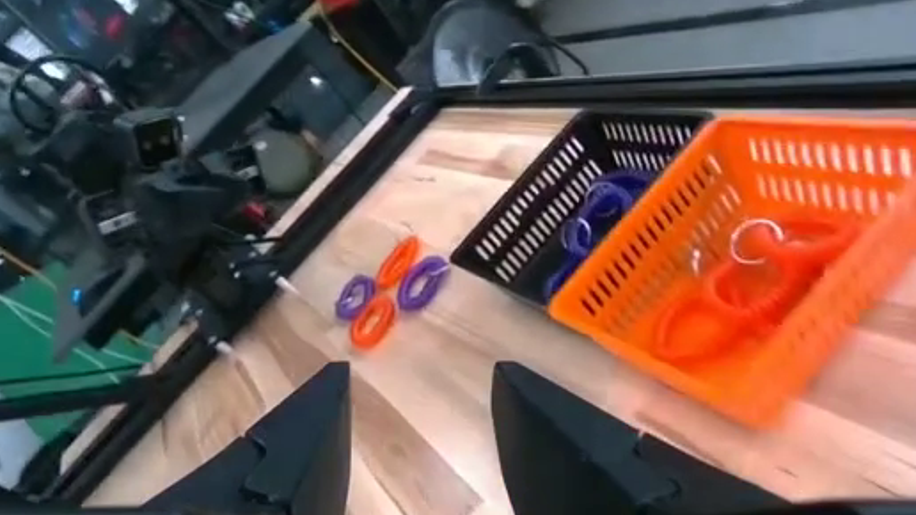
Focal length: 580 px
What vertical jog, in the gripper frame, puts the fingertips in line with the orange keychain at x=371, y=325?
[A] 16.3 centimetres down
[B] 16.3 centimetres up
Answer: A
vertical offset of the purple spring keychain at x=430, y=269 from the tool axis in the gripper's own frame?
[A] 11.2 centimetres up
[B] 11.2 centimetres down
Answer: B
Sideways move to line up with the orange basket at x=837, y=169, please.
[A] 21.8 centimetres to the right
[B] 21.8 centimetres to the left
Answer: A
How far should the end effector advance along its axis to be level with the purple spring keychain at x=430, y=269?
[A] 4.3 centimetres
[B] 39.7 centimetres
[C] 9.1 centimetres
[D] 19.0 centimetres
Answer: B
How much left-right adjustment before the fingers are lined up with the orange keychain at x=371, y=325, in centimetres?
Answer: 1.5 centimetres to the left.
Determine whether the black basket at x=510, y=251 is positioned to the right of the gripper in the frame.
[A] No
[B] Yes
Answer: B
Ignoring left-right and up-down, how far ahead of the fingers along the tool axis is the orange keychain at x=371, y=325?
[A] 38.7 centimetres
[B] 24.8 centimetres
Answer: A
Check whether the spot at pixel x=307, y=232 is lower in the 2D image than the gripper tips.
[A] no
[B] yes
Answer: A
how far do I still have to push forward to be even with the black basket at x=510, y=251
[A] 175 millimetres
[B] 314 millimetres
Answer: B
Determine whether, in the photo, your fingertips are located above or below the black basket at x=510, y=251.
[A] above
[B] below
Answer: B
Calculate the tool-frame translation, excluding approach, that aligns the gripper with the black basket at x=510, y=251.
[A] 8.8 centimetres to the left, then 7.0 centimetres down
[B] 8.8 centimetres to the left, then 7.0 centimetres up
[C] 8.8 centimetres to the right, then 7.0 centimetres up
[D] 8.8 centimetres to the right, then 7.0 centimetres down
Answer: D
